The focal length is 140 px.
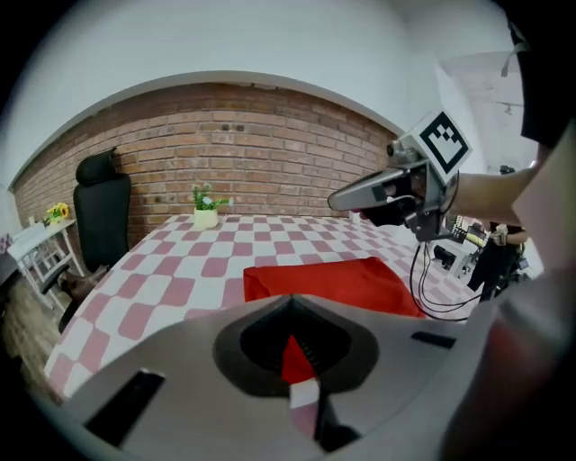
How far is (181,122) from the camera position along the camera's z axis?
45.2 centimetres

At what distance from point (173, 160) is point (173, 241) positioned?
0.440 metres

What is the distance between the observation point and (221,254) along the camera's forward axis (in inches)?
14.95

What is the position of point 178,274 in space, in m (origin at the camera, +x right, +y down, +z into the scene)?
(-0.271, 0.110, 0.274)

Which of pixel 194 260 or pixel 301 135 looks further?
pixel 301 135

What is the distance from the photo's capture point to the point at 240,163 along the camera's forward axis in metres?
0.617

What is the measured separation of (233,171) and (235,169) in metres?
0.013

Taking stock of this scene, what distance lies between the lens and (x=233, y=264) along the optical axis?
347 mm

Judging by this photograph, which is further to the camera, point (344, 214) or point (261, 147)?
point (344, 214)

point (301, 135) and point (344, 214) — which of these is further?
point (344, 214)

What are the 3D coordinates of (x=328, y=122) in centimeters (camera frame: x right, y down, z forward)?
(22.5, -60.3, 62.8)

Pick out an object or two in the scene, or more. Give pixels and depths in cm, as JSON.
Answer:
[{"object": "brick wall", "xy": [269, 152], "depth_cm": 63.1}, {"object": "potted plant", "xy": [207, 209], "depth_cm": 49.9}]

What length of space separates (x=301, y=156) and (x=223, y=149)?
0.401 meters

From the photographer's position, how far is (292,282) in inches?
10.50

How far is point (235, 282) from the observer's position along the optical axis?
0.291m

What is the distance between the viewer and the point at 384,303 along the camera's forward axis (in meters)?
0.224

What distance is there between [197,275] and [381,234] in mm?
850

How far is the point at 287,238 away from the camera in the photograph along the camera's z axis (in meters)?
0.529
